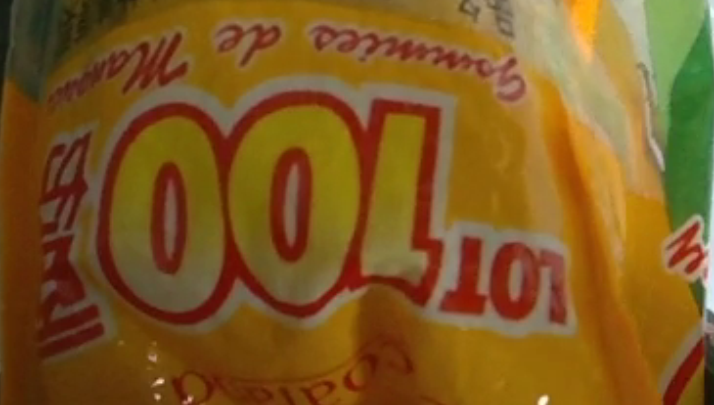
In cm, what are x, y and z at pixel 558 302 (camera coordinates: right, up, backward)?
(1.8, -0.9, -7.6)

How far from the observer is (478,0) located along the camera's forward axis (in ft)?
0.27

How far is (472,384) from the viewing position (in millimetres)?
73

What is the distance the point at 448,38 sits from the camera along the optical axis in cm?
8.0

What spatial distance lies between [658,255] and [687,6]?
40 mm

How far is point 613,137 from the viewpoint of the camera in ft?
0.30

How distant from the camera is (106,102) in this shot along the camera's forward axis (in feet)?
0.26

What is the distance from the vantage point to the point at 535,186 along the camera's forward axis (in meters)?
0.08

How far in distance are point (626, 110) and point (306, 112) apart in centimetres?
4.3

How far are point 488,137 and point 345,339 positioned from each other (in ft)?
0.07

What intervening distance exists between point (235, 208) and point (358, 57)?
0.059 ft

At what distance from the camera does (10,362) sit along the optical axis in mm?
79

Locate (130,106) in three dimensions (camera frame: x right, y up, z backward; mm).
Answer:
(-20, 9, -78)

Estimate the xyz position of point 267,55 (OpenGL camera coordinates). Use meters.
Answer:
(-0.008, 0.014, -0.078)

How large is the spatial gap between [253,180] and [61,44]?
2.5 centimetres

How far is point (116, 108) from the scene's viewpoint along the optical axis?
0.257ft

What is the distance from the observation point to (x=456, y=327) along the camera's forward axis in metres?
0.07
